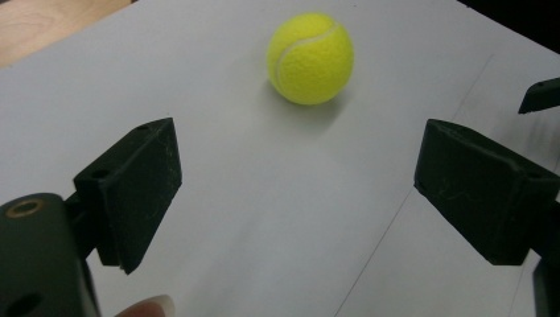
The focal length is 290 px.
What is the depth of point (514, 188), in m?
0.064
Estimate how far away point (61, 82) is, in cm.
22.1
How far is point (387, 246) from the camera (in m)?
0.197
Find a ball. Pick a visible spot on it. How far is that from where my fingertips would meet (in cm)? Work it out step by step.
Where the fingertips would meet: at (292, 146), depth ≈ 10.8 cm
Ball: at (311, 58), depth ≈ 19.3 cm
Ahead = object depth - fingertip depth = 19.3 - 10.8 = 8.5 cm
Right of the fingertips ≈ 1.6 cm
Down from the fingertips ≈ -6.3 cm
Distance = √(ahead² + right² + down²) = √(8.5² + 1.6² + (-6.3)²) = 10.7 cm
